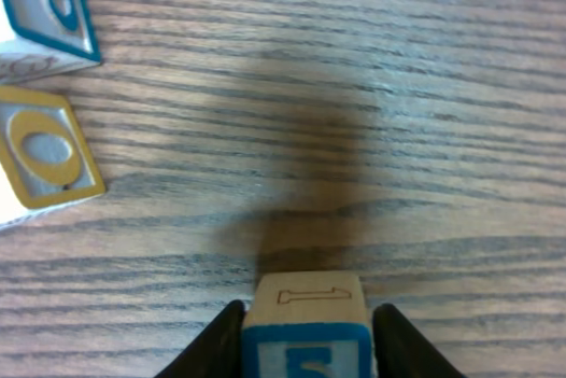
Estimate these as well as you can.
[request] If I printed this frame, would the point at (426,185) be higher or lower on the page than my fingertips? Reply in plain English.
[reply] The point at (426,185) is higher in the frame.
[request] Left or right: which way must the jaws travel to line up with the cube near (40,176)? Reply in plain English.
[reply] Left, judging by the image.
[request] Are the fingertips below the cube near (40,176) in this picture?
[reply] Yes.
